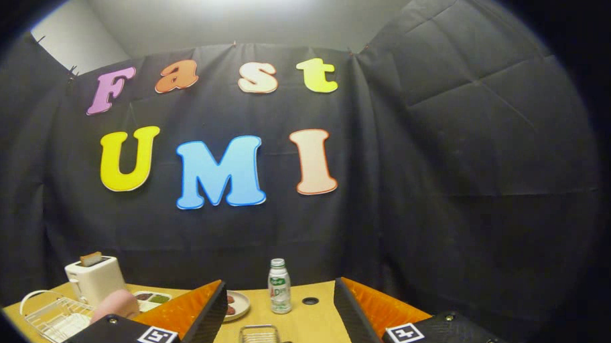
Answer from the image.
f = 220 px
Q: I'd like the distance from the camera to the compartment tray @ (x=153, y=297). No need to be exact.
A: The depth is 19 inches.
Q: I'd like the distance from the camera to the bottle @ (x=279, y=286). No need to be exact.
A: The depth is 19 inches.
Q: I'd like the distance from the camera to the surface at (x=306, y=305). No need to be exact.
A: The depth is 21 inches.
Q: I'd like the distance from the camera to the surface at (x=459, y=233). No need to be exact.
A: The depth is 20 inches.
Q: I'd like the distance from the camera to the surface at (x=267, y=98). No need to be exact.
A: The depth is 36 inches.
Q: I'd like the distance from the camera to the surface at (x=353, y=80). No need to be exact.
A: The depth is 39 inches.
